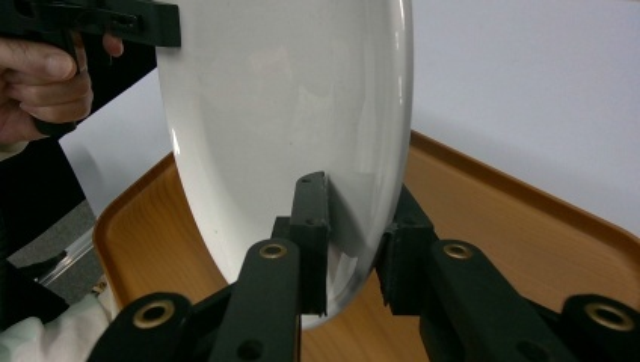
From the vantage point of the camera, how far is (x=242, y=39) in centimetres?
16.2

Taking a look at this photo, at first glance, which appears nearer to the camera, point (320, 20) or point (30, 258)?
point (320, 20)

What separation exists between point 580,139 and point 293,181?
229 mm

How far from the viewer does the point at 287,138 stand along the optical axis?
0.137 metres

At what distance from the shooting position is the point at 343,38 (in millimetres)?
88

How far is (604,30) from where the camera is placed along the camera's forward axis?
0.953 ft

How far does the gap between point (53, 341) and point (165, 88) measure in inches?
9.84

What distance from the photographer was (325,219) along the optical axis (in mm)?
76

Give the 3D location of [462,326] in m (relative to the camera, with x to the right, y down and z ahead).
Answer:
(0.024, 0.024, 0.054)

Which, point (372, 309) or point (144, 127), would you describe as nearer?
point (372, 309)

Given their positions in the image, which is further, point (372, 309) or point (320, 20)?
point (372, 309)

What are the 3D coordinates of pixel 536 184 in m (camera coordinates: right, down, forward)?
(0.153, 0.003, 0.230)

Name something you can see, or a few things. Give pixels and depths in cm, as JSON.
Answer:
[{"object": "tray", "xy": [527, 219], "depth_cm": 21.4}, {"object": "plate", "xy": [287, 112], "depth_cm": 13.3}]

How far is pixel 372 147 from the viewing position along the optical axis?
8.1cm

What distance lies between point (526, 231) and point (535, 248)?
0.012 m

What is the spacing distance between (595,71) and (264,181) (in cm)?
29.0

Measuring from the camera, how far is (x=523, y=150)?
9.76 inches

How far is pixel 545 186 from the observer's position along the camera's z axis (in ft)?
0.745
